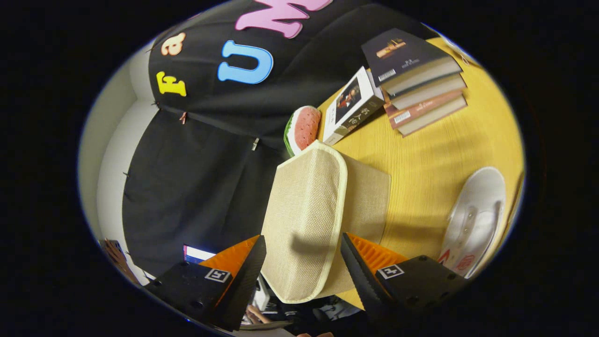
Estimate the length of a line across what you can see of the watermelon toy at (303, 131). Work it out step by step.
Real span: about 13.5 cm
Edge pixels: (285, 128), (317, 134)
Span in pixels = sqrt((317 - 285)^2 + (134 - 128)^2) = 33 px
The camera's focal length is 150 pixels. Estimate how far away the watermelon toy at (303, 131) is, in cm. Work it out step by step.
Depth = focal length * real span / span in pixels = 150 * 13.5 / 33 = 61.4 cm
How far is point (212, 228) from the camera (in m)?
0.96
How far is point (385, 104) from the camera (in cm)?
26.0
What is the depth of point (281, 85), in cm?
66.2
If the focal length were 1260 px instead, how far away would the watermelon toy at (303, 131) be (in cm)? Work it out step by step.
Depth = focal length * real span / span in pixels = 1260 * 13.5 / 33 = 515.5 cm
